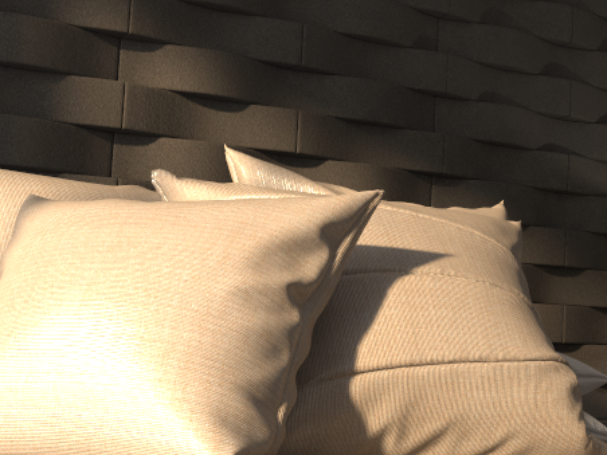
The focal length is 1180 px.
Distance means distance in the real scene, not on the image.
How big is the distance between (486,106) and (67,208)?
5.19ft

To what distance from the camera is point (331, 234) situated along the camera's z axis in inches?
59.5

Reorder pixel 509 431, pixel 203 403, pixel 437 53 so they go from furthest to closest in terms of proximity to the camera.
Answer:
pixel 437 53 → pixel 509 431 → pixel 203 403

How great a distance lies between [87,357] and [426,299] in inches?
19.1

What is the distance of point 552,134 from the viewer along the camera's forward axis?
308 centimetres

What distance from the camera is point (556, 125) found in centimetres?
309

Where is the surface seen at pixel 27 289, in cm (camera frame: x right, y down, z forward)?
(-32, 7, 145)

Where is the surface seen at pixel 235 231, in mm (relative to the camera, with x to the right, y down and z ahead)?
(-80, 5, 1456)

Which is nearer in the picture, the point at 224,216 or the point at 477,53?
the point at 224,216

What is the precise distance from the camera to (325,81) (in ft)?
8.99

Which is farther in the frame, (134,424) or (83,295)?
(83,295)

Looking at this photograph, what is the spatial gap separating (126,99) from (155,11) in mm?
204

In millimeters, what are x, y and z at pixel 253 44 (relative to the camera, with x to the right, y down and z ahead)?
(-107, -405, 2653)

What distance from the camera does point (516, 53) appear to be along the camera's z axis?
297cm

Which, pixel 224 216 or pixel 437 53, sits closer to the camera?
pixel 224 216

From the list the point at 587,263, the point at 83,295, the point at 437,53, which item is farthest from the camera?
the point at 587,263

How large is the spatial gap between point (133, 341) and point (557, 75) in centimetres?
202

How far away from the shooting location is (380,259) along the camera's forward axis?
1.65 meters

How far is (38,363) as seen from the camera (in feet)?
4.48

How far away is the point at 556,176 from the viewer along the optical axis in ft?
9.93

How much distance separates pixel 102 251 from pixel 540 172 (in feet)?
5.86

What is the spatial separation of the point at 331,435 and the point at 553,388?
1.11 feet

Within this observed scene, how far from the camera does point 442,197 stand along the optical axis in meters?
2.90
